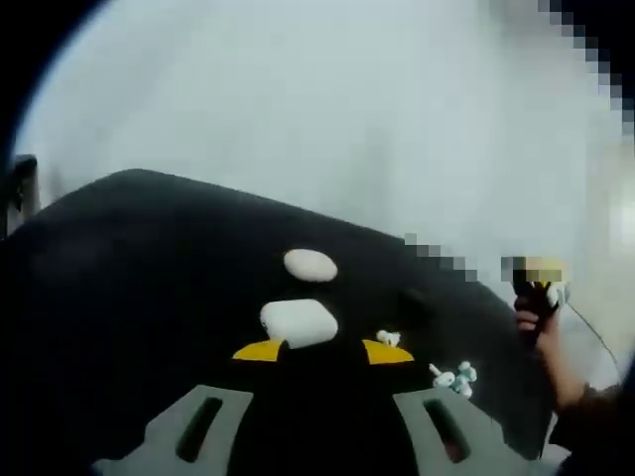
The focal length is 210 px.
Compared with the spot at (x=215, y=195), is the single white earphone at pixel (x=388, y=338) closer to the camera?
Yes

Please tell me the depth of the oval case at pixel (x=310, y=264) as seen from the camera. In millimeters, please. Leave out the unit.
223

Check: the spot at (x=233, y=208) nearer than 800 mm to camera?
Yes

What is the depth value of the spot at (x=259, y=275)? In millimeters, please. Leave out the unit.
207

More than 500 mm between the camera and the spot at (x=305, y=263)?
No

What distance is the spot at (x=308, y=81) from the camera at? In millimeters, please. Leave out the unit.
395

